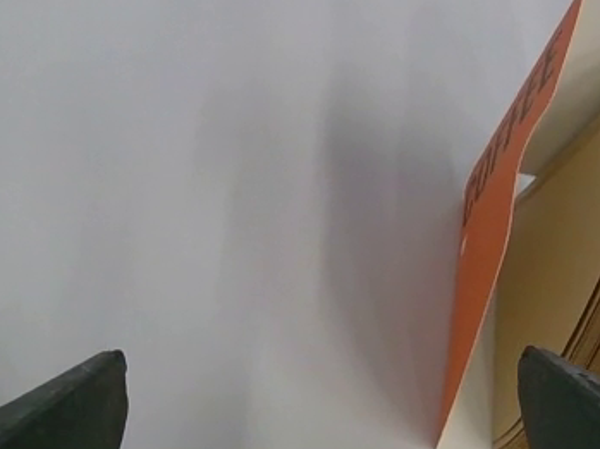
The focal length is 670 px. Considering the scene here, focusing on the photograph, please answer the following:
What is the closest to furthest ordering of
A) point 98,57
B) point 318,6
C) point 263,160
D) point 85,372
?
point 85,372 < point 263,160 < point 98,57 < point 318,6

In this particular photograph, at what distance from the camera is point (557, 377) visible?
0.124 metres

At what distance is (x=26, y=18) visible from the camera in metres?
0.354

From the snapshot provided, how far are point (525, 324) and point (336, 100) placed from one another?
0.514 feet

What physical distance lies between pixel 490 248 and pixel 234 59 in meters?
0.183

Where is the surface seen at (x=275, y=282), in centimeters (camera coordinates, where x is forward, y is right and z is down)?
(28.9, -1.0, 2.5)

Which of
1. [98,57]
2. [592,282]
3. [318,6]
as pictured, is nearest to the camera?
[592,282]

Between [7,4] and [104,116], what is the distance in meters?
0.088

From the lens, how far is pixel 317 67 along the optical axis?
14.35 inches

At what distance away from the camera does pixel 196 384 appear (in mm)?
259

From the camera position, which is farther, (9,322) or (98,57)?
(98,57)

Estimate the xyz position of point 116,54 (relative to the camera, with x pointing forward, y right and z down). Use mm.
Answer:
(349, -92, -84)

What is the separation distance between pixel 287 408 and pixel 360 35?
0.220 metres

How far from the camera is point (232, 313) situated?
0.278 meters

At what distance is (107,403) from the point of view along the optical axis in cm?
13.6

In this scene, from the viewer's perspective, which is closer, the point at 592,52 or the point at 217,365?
the point at 592,52

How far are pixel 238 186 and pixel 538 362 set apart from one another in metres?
0.200

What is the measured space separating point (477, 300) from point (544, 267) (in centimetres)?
3.4

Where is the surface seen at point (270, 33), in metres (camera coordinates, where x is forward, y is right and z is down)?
(0.374, -0.015, -0.102)

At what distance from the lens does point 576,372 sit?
0.125m

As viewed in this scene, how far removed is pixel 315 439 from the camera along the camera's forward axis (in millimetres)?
253

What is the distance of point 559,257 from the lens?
248 mm

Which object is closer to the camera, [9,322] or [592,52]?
[592,52]
